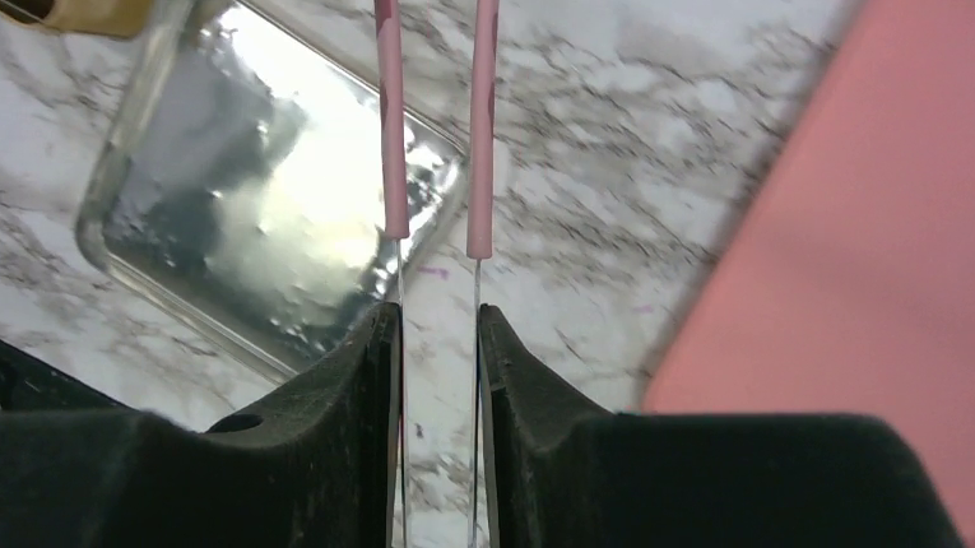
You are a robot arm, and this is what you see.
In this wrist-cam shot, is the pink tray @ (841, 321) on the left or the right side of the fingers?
right
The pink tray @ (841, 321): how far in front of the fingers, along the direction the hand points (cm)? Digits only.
7.6
